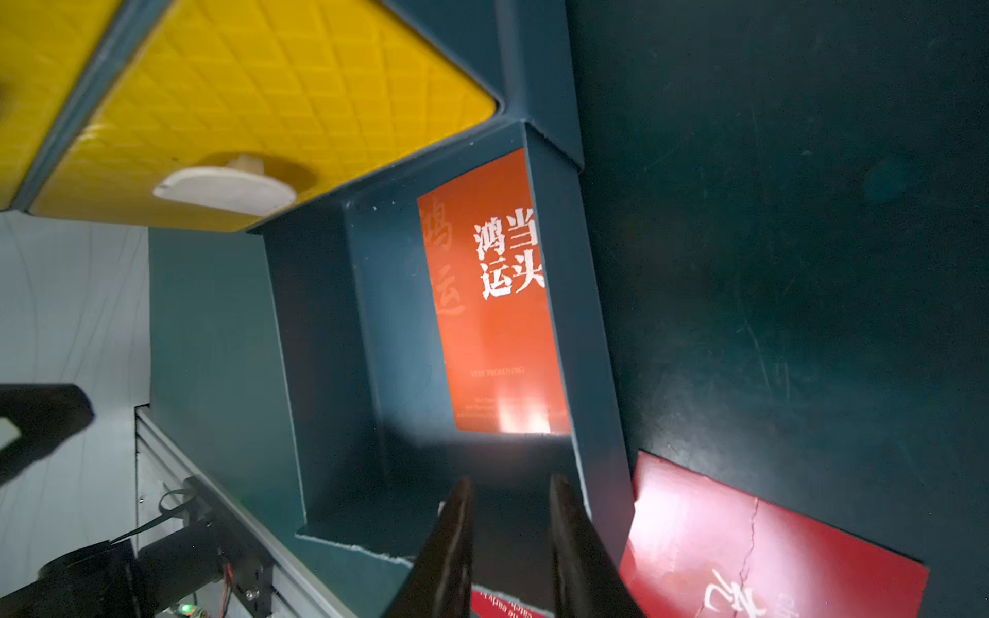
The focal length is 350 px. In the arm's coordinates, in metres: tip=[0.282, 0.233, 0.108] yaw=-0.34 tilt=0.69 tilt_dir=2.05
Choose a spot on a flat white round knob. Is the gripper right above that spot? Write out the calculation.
Flat white round knob: at (224, 189)
Spot straight below the gripper: (599, 407)
Error right in the picture ≈ -0.094 m
Error up in the picture ≈ 0.085 m
Picture right, in the arm's axes = (cos(yaw), sin(yaw)) = (cos(-0.34), sin(-0.34)) = (0.943, -0.333)
Picture up, in the arm's axes = (-sin(yaw), cos(yaw)) = (0.333, 0.943)
Move = error right * picture right + error up * picture up = -0.094 * (0.943, -0.333) + 0.085 * (0.333, 0.943) = (-0.060, 0.111) m
Goal = tip + move = (0.282, 0.233) + (-0.060, 0.111) = (0.222, 0.344) m
Length of the move = sqrt((-0.060)^2 + 0.111^2) = 0.126 m
Lined up (within 0.02 m)? 0.126 >= 0.02, so no
